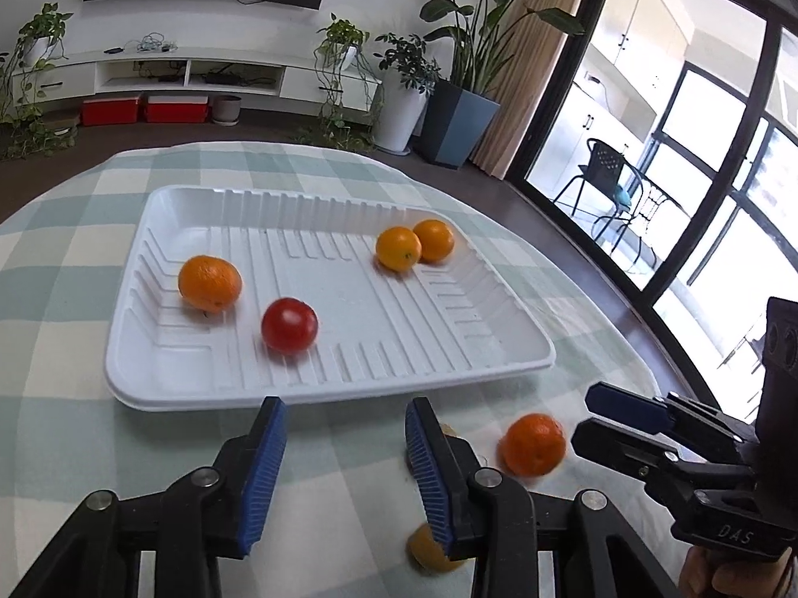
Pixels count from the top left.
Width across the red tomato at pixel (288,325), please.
around 0.030 m

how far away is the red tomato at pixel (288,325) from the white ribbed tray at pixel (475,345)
around 0.136 m

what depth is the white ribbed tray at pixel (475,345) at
around 0.245 m

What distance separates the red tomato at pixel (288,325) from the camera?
around 0.182 m

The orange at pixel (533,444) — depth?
around 0.166 m

